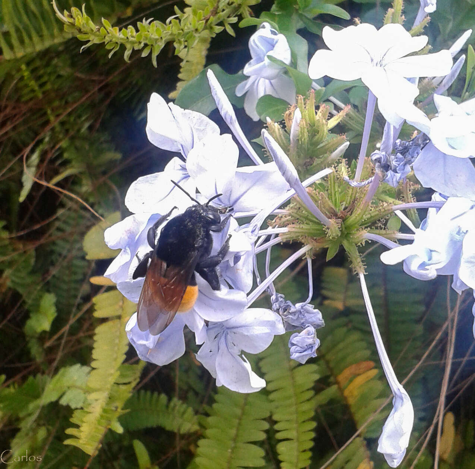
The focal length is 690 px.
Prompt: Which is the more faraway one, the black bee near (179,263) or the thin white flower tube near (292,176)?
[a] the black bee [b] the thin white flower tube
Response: a

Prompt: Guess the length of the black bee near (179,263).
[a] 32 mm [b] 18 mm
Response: a

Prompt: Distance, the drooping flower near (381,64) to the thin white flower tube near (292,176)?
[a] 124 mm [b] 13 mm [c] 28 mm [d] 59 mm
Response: c

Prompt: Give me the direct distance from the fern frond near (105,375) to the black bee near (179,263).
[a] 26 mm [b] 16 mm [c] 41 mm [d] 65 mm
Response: d

